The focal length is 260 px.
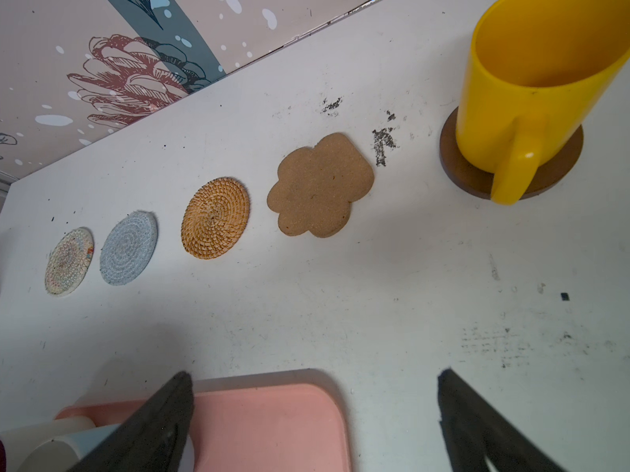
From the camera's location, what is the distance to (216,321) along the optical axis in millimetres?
305

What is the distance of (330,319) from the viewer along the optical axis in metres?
0.261

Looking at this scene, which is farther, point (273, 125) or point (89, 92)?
point (89, 92)

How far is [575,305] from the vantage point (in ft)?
0.654

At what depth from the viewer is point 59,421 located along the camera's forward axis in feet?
0.962

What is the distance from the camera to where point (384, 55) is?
1.100 ft

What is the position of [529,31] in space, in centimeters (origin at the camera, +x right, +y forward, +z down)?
(15.1, 18.5, -13.4)

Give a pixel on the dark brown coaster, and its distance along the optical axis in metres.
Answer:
[466,175], 0.244 metres

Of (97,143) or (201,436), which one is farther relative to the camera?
(97,143)

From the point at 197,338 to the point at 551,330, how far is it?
0.335 m

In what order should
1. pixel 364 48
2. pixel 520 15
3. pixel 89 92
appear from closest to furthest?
pixel 520 15 → pixel 364 48 → pixel 89 92

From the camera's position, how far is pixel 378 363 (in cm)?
23.4

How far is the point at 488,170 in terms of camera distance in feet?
0.741

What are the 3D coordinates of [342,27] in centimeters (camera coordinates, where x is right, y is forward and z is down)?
(4.0, 37.9, -28.1)

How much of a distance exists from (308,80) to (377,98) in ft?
0.358

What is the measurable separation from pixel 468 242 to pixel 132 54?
1.860 ft

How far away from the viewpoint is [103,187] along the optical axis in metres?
0.472

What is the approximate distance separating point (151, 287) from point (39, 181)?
1.515 ft
